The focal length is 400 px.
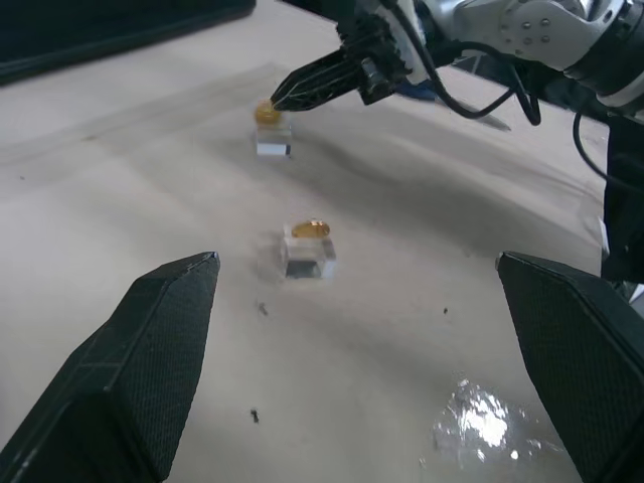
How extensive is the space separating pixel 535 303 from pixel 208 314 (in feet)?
0.235

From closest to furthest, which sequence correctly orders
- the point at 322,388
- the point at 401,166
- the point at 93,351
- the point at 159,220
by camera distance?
the point at 93,351 < the point at 322,388 < the point at 159,220 < the point at 401,166

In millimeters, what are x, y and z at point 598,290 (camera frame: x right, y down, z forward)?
(49, 8, 71)

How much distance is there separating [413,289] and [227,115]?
0.239m

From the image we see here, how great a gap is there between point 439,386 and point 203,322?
0.148 meters

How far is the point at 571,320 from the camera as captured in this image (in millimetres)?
72

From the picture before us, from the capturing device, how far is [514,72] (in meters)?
0.319

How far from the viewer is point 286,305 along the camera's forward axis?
0.218 meters

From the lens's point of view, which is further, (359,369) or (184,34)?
(184,34)

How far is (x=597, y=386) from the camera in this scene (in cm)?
6.5

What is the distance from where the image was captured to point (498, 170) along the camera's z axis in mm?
387

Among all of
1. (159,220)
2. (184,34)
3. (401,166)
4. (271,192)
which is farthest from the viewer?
(184,34)

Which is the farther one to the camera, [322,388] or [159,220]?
[159,220]

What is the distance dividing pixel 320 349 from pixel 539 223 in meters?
0.233

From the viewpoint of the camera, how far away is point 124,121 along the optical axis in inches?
12.99

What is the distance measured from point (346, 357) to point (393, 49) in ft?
0.691

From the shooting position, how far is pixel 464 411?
0.630 ft

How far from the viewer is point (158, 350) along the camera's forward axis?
0.067 meters

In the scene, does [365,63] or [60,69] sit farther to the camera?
[60,69]

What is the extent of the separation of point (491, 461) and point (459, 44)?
0.269m

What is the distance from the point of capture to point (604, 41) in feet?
0.835

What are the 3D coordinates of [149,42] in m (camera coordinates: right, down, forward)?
(-0.201, -0.232, 0.460)

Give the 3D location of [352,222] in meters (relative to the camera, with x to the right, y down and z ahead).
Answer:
(0.021, -0.014, 0.284)
